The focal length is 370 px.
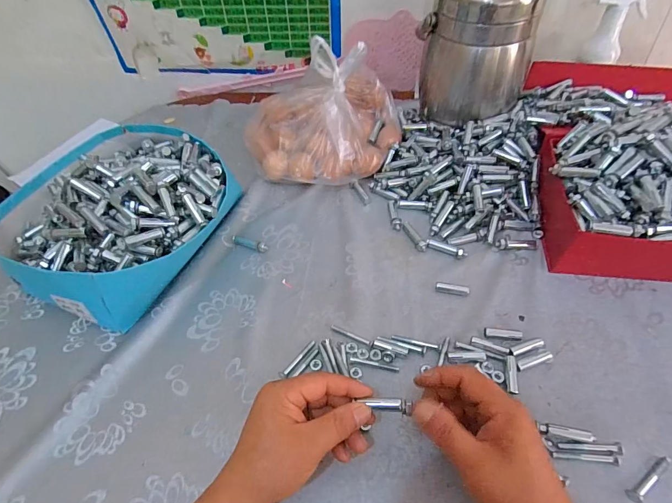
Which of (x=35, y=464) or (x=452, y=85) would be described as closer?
(x=35, y=464)

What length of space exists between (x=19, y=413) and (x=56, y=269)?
0.533 ft

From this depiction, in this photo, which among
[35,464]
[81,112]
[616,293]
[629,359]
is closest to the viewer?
[35,464]

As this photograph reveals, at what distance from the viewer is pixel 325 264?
50.8 cm

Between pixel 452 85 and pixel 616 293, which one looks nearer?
pixel 616 293

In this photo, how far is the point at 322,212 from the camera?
0.57m

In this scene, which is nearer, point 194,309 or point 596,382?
point 596,382

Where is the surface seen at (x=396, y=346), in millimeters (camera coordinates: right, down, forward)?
(68, 108, 417)

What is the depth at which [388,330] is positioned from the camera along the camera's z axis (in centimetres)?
43.5

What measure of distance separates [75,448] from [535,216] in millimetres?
618

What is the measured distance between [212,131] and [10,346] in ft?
1.57

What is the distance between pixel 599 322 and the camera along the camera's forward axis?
17.09 inches

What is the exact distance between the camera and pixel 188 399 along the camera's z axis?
0.40 metres

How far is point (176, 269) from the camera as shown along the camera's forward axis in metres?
0.49

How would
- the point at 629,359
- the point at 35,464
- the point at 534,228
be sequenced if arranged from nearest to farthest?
the point at 35,464 → the point at 629,359 → the point at 534,228

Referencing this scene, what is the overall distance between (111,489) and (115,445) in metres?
0.04

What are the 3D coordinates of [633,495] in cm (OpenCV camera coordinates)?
(26.4, 21.7, 32.2)

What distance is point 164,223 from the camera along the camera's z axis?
1.489 feet

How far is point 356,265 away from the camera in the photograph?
504 mm

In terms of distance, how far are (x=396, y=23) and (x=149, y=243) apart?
58.0 cm

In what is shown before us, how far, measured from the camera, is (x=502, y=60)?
564 millimetres

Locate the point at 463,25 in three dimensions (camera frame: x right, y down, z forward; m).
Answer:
(0.178, -0.316, 0.546)

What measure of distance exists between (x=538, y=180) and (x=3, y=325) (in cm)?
74.5
